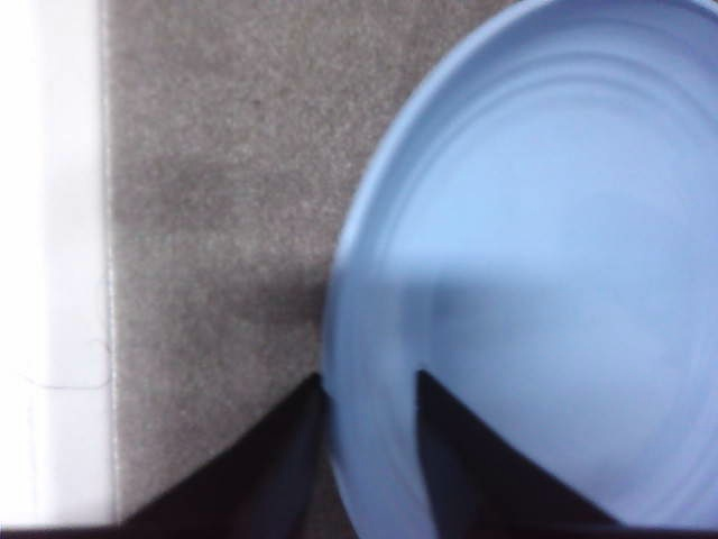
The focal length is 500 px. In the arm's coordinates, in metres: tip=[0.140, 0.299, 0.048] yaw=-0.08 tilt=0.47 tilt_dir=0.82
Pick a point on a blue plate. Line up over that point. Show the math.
Blue plate: pixel (539, 225)
Going straight down, the gripper lands at: (369, 387)
Error right in the image ≈ 0.046 m
Error up in the image ≈ 0.042 m
Image right, in the arm's axes = (cos(yaw), sin(yaw)) = (cos(-0.08), sin(-0.08)) = (0.997, -0.080)
Image up, in the arm's axes = (-sin(yaw), cos(yaw)) = (0.080, 0.997)
Move = error right * image right + error up * image up = 0.046 * (0.997, -0.080) + 0.042 * (0.080, 0.997) = (0.049, 0.038) m
Goal = tip + move = (0.140, 0.299) + (0.049, 0.038) = (0.189, 0.337) m
Distance to move = sqrt(0.049^2 + 0.038^2) = 0.062 m
Lined up already (within 0.02 m)? 0.062 >= 0.02, so no
